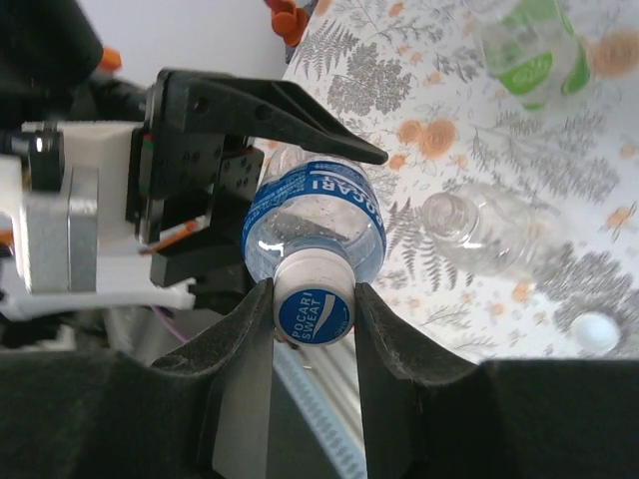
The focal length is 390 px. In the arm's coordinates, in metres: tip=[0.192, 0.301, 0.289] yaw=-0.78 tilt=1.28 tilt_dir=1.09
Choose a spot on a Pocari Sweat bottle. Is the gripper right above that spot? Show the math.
Pocari Sweat bottle: at (314, 235)
Going straight down, the gripper lands at: (547, 325)
Gap right in the image ≈ -0.002 m
Gap up in the image ≈ 0.022 m
Image right, in the arm's axes = (cos(yaw), sin(yaw)) = (cos(-0.78), sin(-0.78)) = (0.711, -0.703)
Image up, in the arm's axes = (-sin(yaw), cos(yaw)) = (0.703, 0.711)
Move = gap right × image right + gap up × image up = -0.002 × (0.711, -0.703) + 0.022 × (0.703, 0.711) = (0.014, 0.017) m
Goal = tip + move = (0.192, 0.301) + (0.014, 0.017) = (0.206, 0.318) m
Distance to move = √(0.014² + 0.017²) = 0.022 m
Lined up (within 0.02 m)? 0.022 ≥ 0.02, so no
